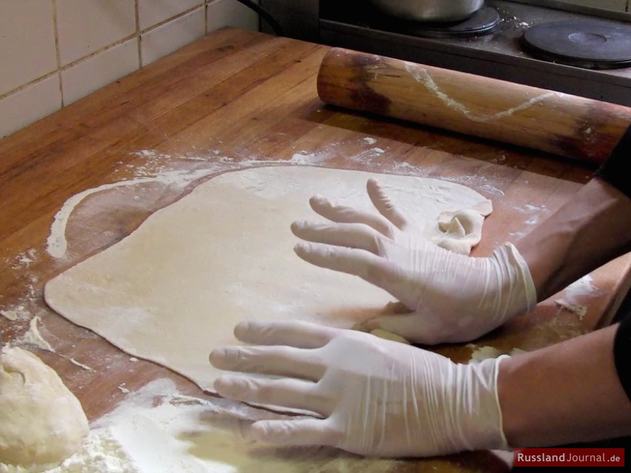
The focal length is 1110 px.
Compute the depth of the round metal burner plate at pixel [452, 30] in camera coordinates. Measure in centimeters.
Its depth is about 155.5 centimeters.
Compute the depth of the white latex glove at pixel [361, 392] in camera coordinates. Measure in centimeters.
Its depth is about 91.6 centimeters.
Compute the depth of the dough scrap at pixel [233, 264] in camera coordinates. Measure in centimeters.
Its depth is about 110.4 centimeters.
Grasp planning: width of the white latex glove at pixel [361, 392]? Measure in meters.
My estimate is 0.097 meters.
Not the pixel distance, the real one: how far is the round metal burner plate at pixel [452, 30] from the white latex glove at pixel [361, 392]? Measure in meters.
0.778 meters
